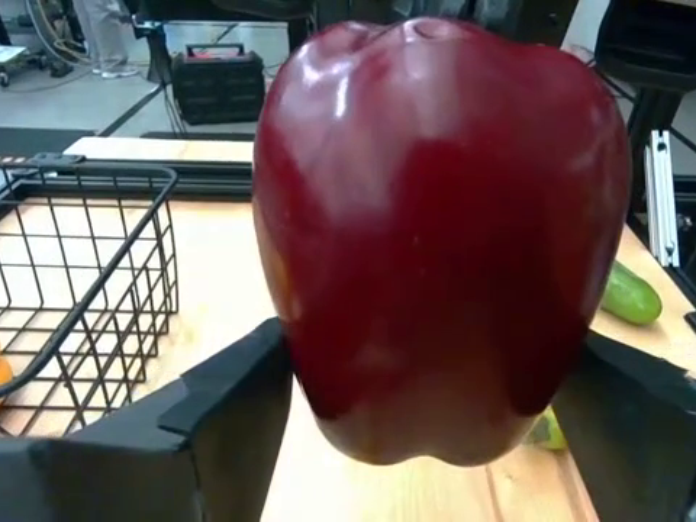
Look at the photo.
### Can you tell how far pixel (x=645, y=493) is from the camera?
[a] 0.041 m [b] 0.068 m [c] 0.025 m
b

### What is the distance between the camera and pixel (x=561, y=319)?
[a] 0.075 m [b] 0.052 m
a

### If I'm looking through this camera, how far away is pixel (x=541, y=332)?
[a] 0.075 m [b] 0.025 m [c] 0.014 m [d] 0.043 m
a

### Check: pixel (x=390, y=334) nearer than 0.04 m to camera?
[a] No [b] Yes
a

